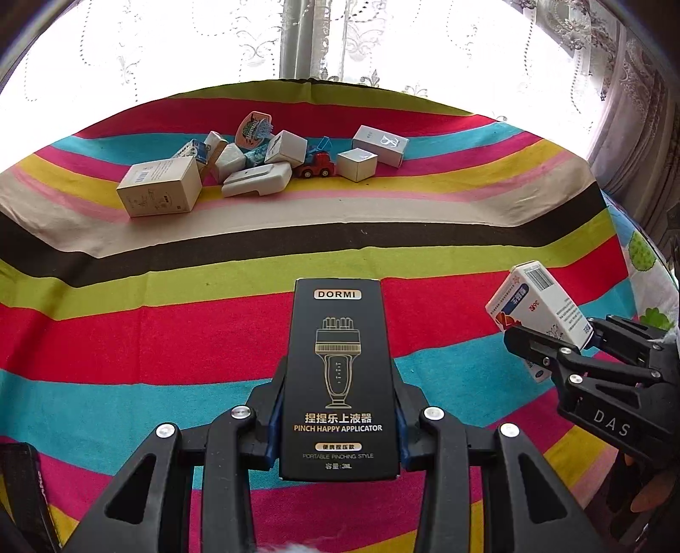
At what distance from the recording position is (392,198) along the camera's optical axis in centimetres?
31.7

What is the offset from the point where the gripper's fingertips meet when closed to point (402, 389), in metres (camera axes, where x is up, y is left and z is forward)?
(-0.001, -0.025, -0.039)

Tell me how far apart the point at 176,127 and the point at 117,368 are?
0.37 m

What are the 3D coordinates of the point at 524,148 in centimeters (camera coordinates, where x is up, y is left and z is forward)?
(25.4, -33.1, 31.7)

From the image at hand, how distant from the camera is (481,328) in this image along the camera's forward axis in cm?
18.4

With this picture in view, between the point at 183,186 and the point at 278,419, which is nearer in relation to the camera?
the point at 278,419

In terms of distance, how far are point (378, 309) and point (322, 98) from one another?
42.1cm

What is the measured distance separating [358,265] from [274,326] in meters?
0.09

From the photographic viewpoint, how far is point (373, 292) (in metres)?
0.11

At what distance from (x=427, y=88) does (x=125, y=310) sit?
602 mm

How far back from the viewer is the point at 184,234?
235mm

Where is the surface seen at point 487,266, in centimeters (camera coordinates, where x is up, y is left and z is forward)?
(2.8, -15.7, 23.9)

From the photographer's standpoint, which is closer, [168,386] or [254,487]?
[254,487]

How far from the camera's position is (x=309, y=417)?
0.08 metres

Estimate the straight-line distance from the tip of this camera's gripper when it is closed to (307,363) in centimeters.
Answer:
4.3

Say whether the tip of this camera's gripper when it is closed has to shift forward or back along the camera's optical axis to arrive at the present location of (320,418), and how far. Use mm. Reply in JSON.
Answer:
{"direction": "back", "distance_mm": 53}

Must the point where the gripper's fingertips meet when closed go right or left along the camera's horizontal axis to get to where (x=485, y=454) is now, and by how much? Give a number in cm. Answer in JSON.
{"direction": "right", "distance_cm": 4.7}

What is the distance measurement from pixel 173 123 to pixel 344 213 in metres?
0.32

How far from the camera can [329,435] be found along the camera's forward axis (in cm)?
7.4

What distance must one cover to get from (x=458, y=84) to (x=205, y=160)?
0.52 m

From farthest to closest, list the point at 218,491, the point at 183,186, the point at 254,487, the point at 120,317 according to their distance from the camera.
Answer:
1. the point at 183,186
2. the point at 120,317
3. the point at 254,487
4. the point at 218,491

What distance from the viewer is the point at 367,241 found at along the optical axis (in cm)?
24.4

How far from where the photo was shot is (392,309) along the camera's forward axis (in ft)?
0.62

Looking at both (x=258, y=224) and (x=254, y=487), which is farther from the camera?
(x=258, y=224)

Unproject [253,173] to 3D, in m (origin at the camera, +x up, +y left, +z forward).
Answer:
(0.149, 0.102, 0.290)

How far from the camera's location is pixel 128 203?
0.758 ft

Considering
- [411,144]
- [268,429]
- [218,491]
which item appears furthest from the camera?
[411,144]
